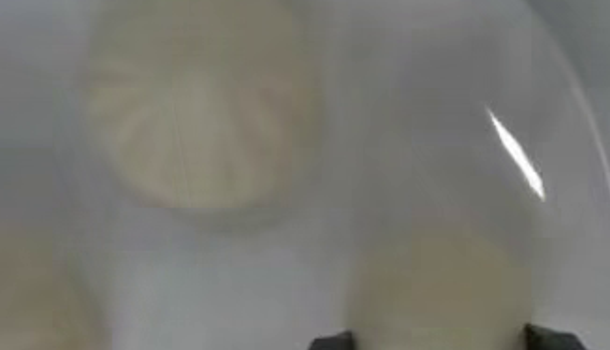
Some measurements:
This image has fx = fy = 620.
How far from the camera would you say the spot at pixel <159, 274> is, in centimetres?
about 23.1 cm
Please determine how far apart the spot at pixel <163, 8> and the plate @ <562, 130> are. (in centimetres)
about 15.3 cm
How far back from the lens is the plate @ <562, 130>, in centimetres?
about 23.0 cm
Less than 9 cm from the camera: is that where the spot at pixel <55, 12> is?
no
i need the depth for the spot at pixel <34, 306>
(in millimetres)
about 223 mm
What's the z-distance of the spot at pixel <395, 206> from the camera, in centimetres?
about 24.0 cm
